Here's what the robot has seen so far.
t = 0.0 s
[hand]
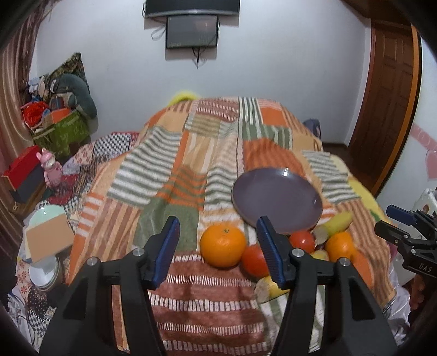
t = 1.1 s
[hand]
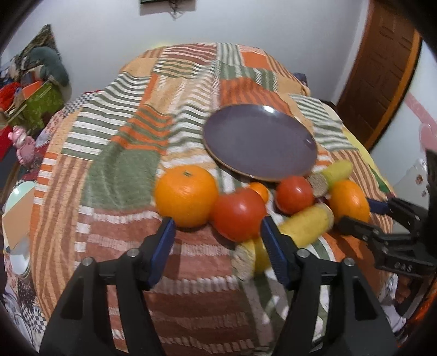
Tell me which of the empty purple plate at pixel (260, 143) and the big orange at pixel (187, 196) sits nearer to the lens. the big orange
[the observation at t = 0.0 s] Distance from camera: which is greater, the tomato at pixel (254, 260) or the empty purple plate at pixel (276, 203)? the empty purple plate
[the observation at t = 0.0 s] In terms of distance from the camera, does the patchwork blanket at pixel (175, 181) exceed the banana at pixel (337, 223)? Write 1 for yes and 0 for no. 1
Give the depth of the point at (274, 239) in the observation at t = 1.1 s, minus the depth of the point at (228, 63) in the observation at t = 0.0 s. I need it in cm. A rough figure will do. -107cm
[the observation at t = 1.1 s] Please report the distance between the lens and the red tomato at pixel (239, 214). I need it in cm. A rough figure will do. around 13cm
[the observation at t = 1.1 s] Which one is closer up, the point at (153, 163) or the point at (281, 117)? the point at (153, 163)
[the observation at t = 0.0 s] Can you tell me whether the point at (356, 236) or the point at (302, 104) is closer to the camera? the point at (356, 236)
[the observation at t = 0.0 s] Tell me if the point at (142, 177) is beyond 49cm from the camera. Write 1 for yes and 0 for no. 0
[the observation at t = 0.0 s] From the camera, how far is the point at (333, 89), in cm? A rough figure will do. around 137cm
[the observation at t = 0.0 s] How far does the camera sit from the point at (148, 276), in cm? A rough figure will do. around 6cm
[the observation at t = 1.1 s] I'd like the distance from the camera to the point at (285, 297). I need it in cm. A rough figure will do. around 11cm
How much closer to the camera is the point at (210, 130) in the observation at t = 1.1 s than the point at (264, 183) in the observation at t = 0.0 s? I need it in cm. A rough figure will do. 11cm
